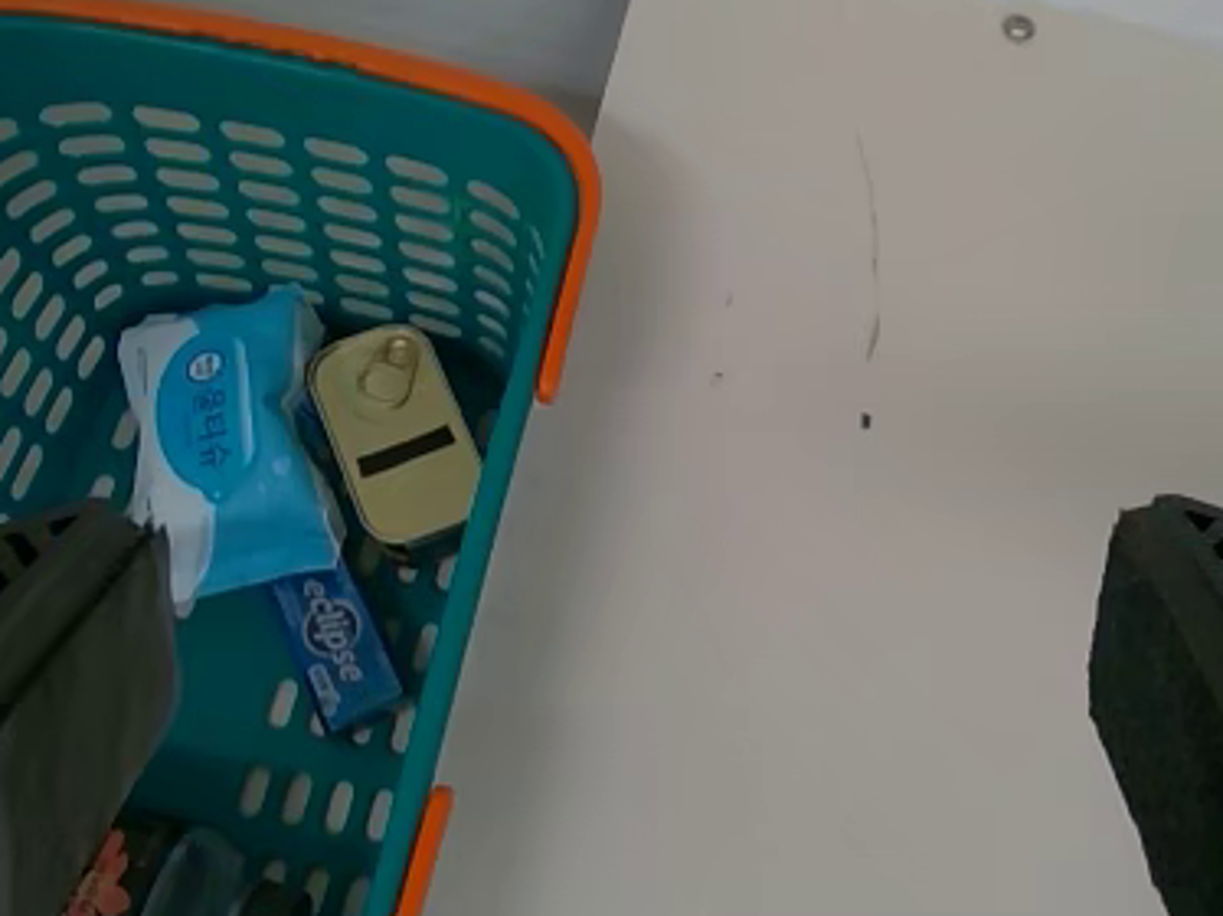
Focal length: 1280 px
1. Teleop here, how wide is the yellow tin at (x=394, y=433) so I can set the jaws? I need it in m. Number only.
0.056
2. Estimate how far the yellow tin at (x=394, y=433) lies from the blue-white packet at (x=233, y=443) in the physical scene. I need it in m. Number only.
0.066
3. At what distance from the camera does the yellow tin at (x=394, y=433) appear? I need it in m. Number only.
0.560
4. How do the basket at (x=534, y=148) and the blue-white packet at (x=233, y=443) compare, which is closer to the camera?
basket
